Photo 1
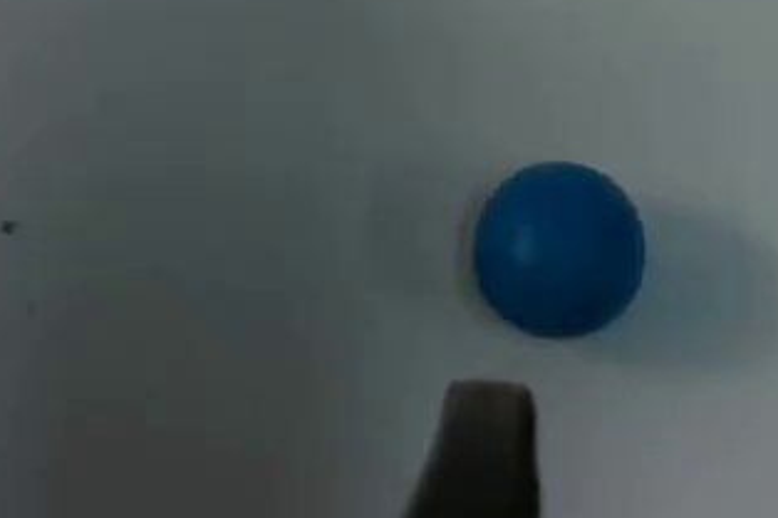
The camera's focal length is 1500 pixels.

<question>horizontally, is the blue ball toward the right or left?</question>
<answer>Right.</answer>
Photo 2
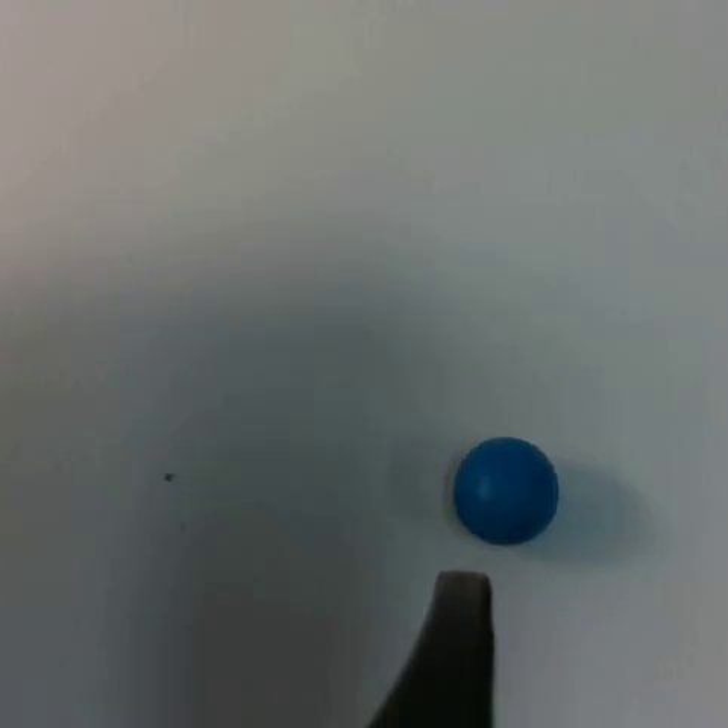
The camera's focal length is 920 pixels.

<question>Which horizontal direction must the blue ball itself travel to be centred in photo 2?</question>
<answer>Left.</answer>
